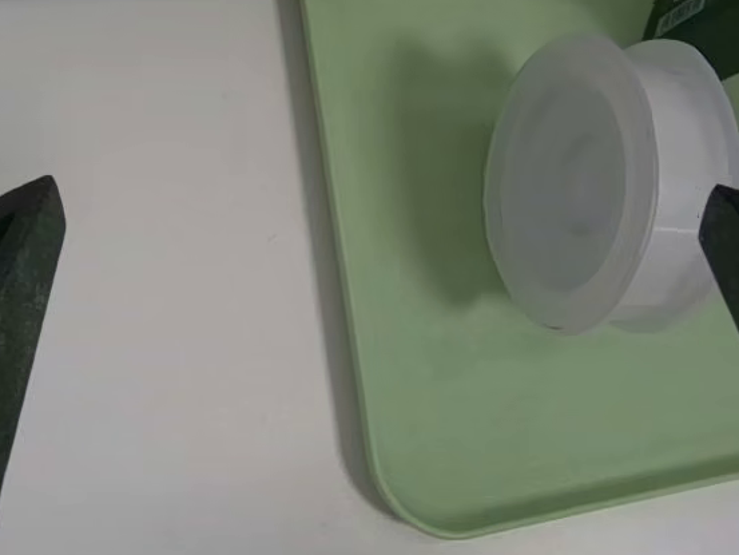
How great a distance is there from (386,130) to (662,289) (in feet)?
0.416

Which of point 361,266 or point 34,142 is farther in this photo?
point 361,266

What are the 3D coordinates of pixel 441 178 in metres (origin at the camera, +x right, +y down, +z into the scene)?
(0.029, -0.041, 0.354)

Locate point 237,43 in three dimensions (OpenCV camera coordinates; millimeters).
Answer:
(-53, -93, 336)

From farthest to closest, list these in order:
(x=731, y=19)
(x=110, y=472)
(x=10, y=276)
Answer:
(x=731, y=19) → (x=110, y=472) → (x=10, y=276)

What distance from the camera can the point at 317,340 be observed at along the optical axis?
0.329m

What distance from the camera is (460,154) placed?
0.359 meters

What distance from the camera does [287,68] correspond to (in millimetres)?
342

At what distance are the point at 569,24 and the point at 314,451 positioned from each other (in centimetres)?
21.8

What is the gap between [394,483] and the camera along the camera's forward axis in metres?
0.329

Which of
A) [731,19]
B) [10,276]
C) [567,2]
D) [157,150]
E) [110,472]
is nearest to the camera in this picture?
[10,276]

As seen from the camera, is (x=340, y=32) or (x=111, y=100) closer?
(x=111, y=100)

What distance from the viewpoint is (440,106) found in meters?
0.359

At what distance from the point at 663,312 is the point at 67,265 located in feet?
0.677

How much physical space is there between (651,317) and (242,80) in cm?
17.5

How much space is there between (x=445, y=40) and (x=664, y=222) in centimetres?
14.1

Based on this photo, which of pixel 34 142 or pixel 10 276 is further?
pixel 34 142

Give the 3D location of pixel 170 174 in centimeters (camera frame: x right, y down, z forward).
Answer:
(-7.5, -3.9, 32.0)

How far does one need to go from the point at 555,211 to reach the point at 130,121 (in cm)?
16.1

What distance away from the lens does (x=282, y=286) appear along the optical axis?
1.076 ft

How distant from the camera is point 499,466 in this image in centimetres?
34.3

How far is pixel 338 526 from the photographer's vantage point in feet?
1.055

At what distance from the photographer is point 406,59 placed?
0.357 m
